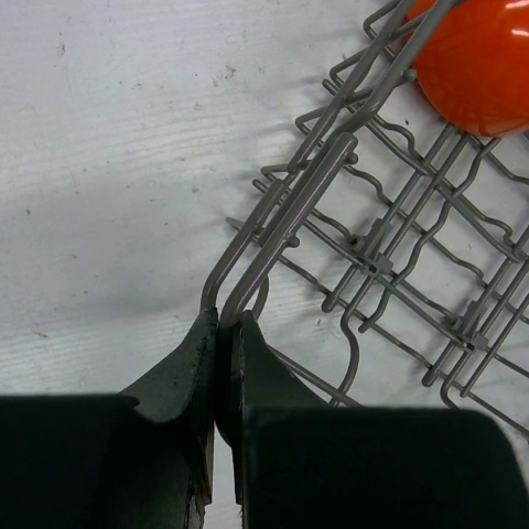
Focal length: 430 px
For the quickest grab of the glossy orange bowl at x=505, y=66, should the gripper parked at the left or right edge of the picture be used? Answer: right
To spot the dish rack at x=525, y=248 near the end of an edge-to-edge sweep of the photo, should the sweep begin at the left or right edge? Answer: left
